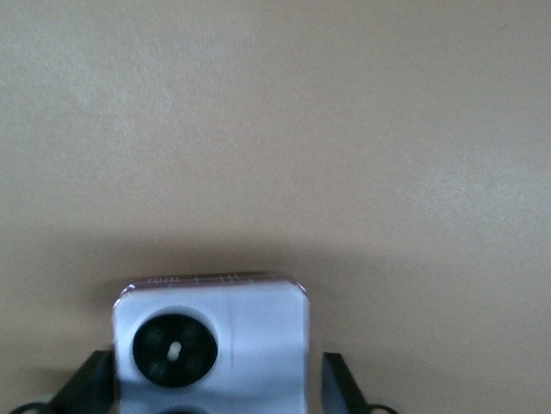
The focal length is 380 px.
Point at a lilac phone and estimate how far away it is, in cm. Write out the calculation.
Location: (210, 357)
Opposite edges: (116, 361), (306, 361)
Span in pixels = 306 - 116 = 190 px
Real span: about 6.9 cm
Depth = focal length * real span / span in pixels = 380 * 6.9 / 190 = 13.8 cm
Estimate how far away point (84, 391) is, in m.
0.125
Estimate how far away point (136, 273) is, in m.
0.156
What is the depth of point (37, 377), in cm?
15.4
